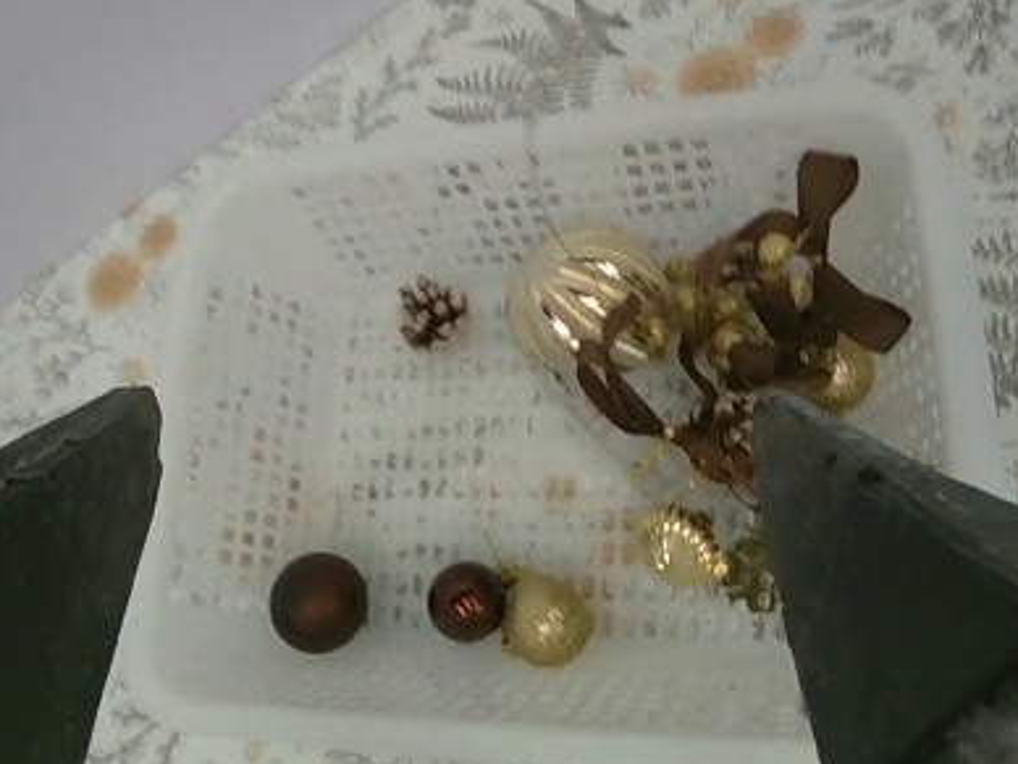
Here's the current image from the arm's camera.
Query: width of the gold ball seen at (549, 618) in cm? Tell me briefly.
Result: Approximately 3.7 cm.
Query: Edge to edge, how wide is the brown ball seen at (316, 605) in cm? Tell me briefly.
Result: Probably around 4.4 cm.
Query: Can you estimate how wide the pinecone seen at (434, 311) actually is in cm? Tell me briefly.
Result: 3.4 cm, roughly.
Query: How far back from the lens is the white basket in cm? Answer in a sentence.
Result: That's 55.5 cm.
